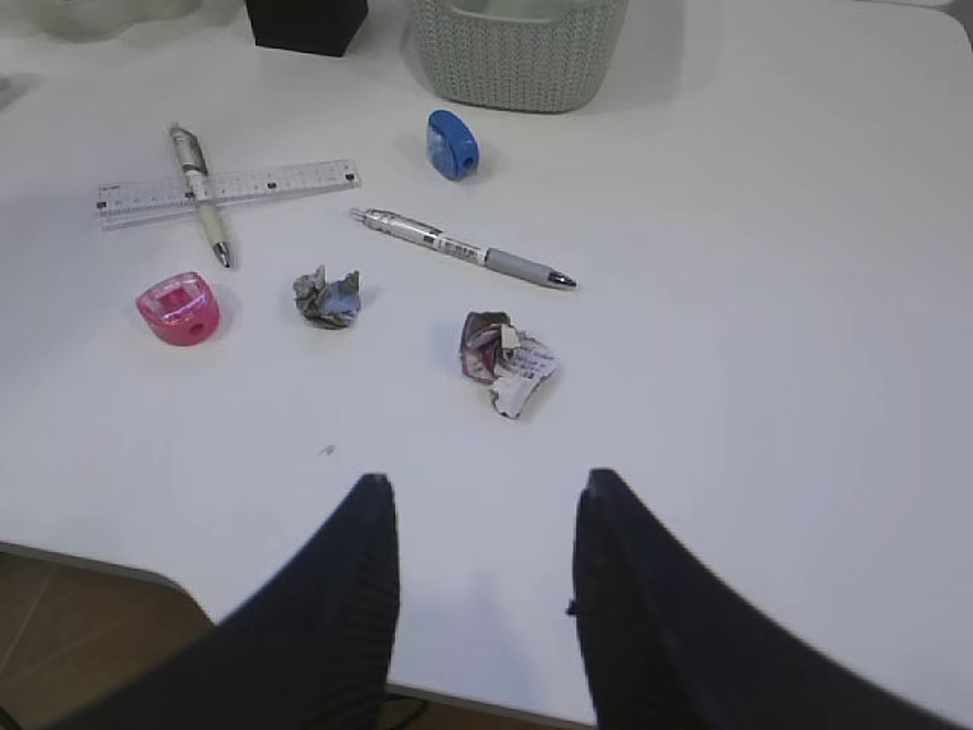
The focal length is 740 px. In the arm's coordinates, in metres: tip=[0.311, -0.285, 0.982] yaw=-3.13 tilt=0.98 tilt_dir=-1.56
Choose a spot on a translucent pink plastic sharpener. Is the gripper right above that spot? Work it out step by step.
Translucent pink plastic sharpener: pixel (180, 311)
Where the gripper would land: (474, 679)
Gap right in the image ≈ -0.158 m
Gap up in the image ≈ 0.184 m
Image right, in the arm's axes = (cos(yaw), sin(yaw)) = (cos(-3.13), sin(-3.13)) = (-1.000, -0.012)
Image up, in the arm's axes = (-sin(yaw), cos(yaw)) = (0.012, -1.000)
Move = gap right × image right + gap up × image up = -0.158 × (-1.000, -0.012) + 0.184 × (0.012, -1.000) = (0.160, -0.182) m
Target = tip + move = (0.311, -0.285) + (0.160, -0.182) = (0.471, -0.467) m
Length of the move = √(0.160² + (-0.182)²) = 0.242 m
Lined up (within 0.02 m)? 0.242 ≥ 0.02, so no
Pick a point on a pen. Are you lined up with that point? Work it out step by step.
Pen: pixel (393, 224)
Where the gripper would land: (474, 679)
Gap right in the image ≈ -0.049 m
Gap up in the image ≈ 0.258 m
Image right, in the arm's axes = (cos(yaw), sin(yaw)) = (cos(-3.13), sin(-3.13)) = (-1.000, -0.012)
Image up, in the arm's axes = (-sin(yaw), cos(yaw)) = (0.012, -1.000)
Move = gap right × image right + gap up × image up = -0.049 × (-1.000, -0.012) + 0.258 × (0.012, -1.000) = (0.052, -0.257) m
Target = tip + move = (0.311, -0.285) + (0.052, -0.257) = (0.363, -0.542) m
Length of the move = √(0.052² + (-0.257)²) = 0.262 m
Lined up (within 0.02 m)? 0.262 ≥ 0.02, so no
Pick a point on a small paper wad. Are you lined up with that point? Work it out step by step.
Small paper wad: pixel (502, 356)
Where the gripper would land: (474, 679)
Gap right in the image ≈ 0.015 m
Gap up in the image ≈ 0.154 m
Image right, in the arm's axes = (cos(yaw), sin(yaw)) = (cos(-3.13), sin(-3.13)) = (-1.000, -0.012)
Image up, in the arm's axes = (-sin(yaw), cos(yaw)) = (0.012, -1.000)
Move = gap right × image right + gap up × image up = 0.015 × (-1.000, -0.012) + 0.154 × (0.012, -1.000) = (-0.013, -0.154) m
Target = tip + move = (0.311, -0.285) + (-0.013, -0.154) = (0.298, -0.439) m
Length of the move = √((-0.013)² + (-0.154)²) = 0.155 m
Lined up (within 0.02 m)? 0.155 ≥ 0.02, so no
